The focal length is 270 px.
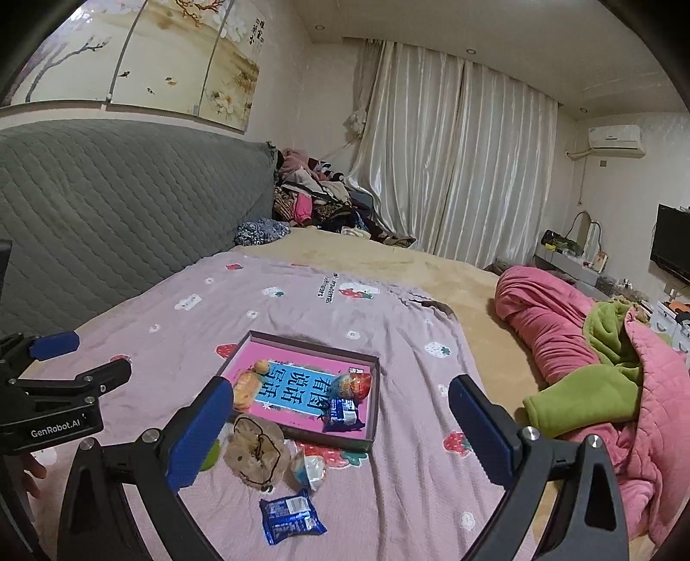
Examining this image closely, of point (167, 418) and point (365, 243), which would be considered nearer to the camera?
point (167, 418)

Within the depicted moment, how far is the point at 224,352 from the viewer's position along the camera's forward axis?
541 millimetres

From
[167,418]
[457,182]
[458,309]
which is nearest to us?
[167,418]

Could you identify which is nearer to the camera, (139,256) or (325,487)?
(325,487)

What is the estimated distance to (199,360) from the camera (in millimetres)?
496

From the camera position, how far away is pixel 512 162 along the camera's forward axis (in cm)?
212.9

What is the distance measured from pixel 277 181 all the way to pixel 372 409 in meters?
1.85

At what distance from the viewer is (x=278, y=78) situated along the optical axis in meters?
1.62

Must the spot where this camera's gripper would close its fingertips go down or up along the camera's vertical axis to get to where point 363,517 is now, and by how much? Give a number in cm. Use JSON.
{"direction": "down", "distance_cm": 25.4}

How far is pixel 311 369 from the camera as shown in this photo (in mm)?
546

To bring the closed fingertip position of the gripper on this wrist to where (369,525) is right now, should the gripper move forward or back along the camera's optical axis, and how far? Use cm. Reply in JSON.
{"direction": "forward", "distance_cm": 12.7}

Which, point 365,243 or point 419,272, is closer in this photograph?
point 419,272

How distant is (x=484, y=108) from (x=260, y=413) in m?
3.13

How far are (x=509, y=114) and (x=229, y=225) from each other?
2.96m

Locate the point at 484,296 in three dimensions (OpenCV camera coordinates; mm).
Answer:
(666, -22, 1113)

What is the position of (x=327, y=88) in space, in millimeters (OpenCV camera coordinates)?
(-153, -2260, 2139)

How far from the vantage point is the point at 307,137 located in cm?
238.4

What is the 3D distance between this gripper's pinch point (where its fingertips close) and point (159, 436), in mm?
90

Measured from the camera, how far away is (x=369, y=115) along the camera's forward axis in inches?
85.45

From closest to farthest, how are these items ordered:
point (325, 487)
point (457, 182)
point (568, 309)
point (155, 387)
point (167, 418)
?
point (325, 487), point (167, 418), point (155, 387), point (568, 309), point (457, 182)

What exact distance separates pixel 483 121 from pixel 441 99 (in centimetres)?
48.7

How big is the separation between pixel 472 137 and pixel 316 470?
9.691 ft

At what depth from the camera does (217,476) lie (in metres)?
0.29

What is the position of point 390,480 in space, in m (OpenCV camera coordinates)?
(0.073, 0.269, 0.328)

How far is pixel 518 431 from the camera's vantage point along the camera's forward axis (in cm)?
6.5

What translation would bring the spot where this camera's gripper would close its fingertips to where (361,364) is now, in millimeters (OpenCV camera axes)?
(41, 103, 447)

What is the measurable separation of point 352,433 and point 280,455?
0.470ft
